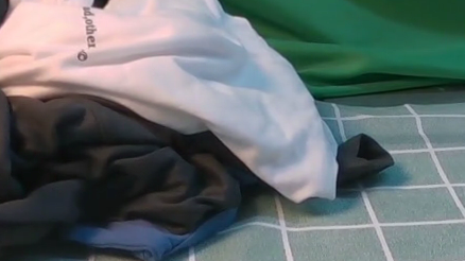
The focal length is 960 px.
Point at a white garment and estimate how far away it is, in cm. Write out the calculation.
Pixel: (153, 52)
Edge pixels: (10, 6), (323, 123)
Apparent span = sqrt((323 - 10)^2 + (123 - 6)^2) = 334 px
Real span ≈ 16.1 cm
Depth = focal length * real span / apparent span = 960 * 16.1 / 334 = 46.3 cm
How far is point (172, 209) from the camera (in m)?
0.441
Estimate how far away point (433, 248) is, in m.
0.457
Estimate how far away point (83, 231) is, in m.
0.445
